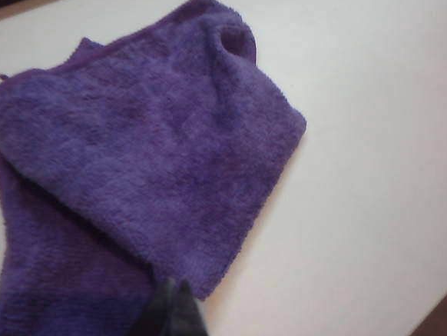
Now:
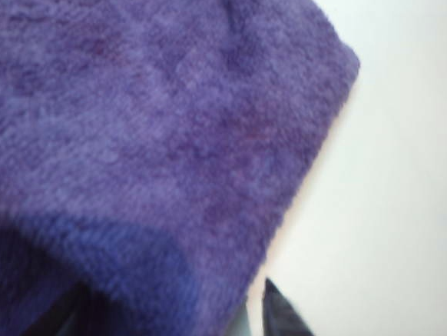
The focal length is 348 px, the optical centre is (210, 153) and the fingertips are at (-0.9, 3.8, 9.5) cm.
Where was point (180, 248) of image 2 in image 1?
[185, 239]
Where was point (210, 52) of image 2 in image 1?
[205, 115]
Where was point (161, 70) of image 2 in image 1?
[172, 127]
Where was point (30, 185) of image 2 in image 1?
[100, 195]
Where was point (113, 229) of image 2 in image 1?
[146, 223]
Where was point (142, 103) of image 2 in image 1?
[159, 148]
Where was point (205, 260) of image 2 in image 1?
[201, 247]
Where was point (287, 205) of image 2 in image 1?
[255, 214]
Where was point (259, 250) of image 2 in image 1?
[236, 242]
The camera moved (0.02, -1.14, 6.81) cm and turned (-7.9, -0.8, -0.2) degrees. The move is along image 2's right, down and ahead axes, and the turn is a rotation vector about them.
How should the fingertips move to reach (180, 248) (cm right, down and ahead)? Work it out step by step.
Same point in image 1: (185, 239)
Lens distortion: small
With the camera's turn undone = (185, 239) rotated by (7.9, 0.8, 0.2) degrees = (190, 189)
Disparity in y = 189 − 248 = -59 px
Pixels from centre = 189 − 153 = 36 px
Depth = (focal length × move down − pixels from centre × move ahead) ÷ disparity = (348 × (-1.14) − 36 × 6.81) ÷ (-59) = (-396.72 − 245.16) ÷ (-59) = -641.88 ÷ (-59) = 10.9 cm
Right of the camera = (x − centre x) × depth ÷ focal length = (180 − 210) × 10.9 ÷ 348 = -0.9 cm
Down from the camera = (y − centre y) × depth ÷ focal length = (248 − 153) × 10.9 ÷ 348 = 3.0 cm
From the fingertips = (right, down, depth) − fingertips = (-0.9, 3.0, 10.9) − (-0.9, 3.8, 9.5) = (0.0, -0.8, 1.4) cm
Between the fingers? no
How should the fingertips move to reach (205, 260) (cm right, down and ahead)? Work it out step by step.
Same point in image 1: (201, 247)
Lens distortion: small
With the camera's turn undone = (201, 247) rotated by (7.9, 0.8, 0.2) degrees = (206, 197)
Disparity in y = 197 − 260 = -63 px
Pixels from centre = 197 − 153 = 44 px
Depth = (focal length × move down − pixels from centre × move ahead) ÷ disparity = (348 × (-1.14) − 44 × 6.81) ÷ (-63) = (-396.72 − 299.64) ÷ (-63) = -696.36 ÷ (-63) = 11.1 cm
Right of the camera = (x − centre x) × depth ÷ focal length = (205 − 210) × 11.1 ÷ 348 = -0.2 cm
Down from the camera = (y − centre y) × depth ÷ focal length = (260 − 153) × 11.1 ÷ 348 = 3.4 cm
From the fingertips = (right, down, depth) − fingertips = (-0.2, 3.4, 11.1) − (-0.9, 3.8, 9.5) = (0.7, -0.4, 1.6) cm
Between the fingers? no
